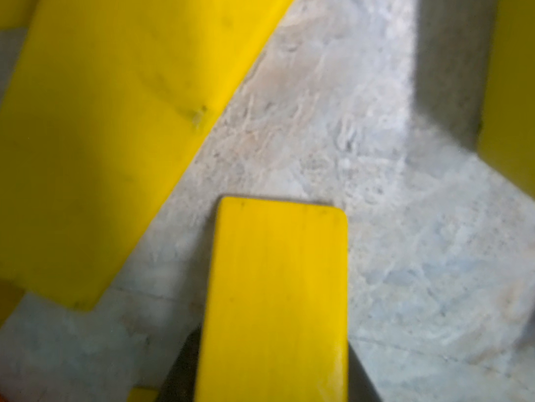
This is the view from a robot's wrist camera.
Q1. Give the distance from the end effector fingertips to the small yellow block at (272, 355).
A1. The small yellow block at (272, 355) is 32 mm away.

